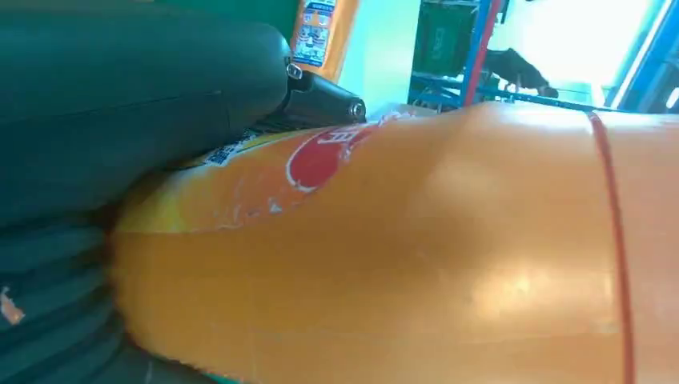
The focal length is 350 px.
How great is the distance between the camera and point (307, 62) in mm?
468

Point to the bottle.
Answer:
(448, 255)

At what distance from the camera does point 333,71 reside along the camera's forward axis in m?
0.49

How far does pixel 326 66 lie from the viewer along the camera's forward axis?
474mm
